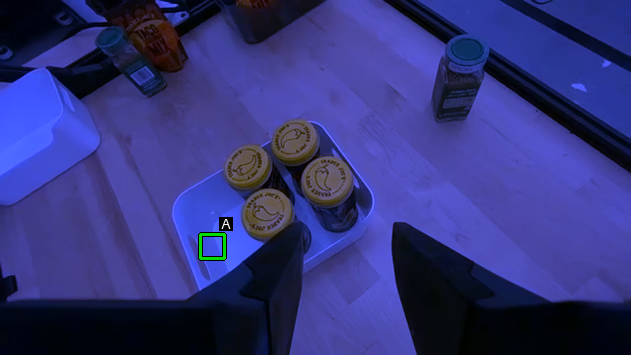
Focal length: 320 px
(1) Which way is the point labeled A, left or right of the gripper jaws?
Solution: left
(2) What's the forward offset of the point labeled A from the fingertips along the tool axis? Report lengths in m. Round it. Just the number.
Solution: 0.25
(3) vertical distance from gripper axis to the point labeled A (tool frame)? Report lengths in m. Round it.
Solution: 0.16 down
